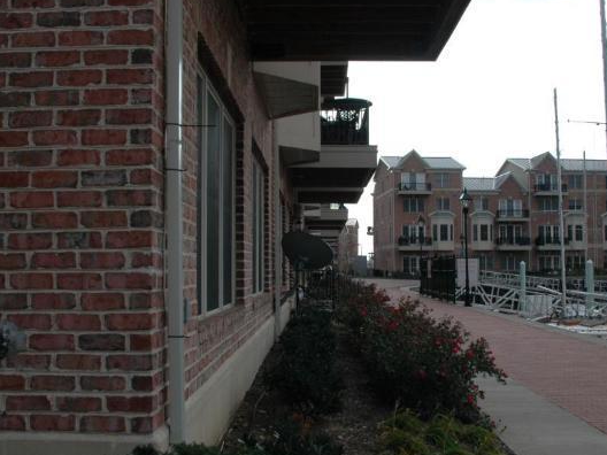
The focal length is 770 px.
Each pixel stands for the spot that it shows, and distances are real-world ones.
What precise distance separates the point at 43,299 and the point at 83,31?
1.39m

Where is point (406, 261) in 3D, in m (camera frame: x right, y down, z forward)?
(10.69, 3.53, 79.40)

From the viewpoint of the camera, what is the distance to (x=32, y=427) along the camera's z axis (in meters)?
3.87

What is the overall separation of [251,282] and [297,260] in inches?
111

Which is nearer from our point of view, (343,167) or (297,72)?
(297,72)

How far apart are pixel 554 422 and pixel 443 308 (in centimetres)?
2028

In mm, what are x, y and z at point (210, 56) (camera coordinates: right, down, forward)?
(-678, -1250, 5640)

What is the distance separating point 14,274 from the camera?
392 cm

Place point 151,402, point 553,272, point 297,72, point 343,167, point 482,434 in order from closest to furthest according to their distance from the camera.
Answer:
point 151,402 < point 482,434 < point 297,72 < point 343,167 < point 553,272

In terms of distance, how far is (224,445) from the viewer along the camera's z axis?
5.52 metres

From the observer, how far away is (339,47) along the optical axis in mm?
8055

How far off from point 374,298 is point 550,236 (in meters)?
67.5

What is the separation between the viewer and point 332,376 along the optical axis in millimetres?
7118

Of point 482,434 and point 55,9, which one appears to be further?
point 482,434

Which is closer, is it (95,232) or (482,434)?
(95,232)

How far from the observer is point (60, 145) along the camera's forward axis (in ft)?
12.9

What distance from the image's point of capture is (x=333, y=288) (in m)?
16.6

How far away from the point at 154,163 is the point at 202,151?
1.86 meters

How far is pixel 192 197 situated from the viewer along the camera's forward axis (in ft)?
16.0

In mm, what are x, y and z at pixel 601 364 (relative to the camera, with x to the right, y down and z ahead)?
(4846, 2231, 12349)

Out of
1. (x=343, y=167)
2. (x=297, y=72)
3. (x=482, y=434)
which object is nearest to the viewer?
(x=482, y=434)

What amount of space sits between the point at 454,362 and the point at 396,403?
2.38 ft

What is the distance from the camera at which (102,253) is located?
3.90m
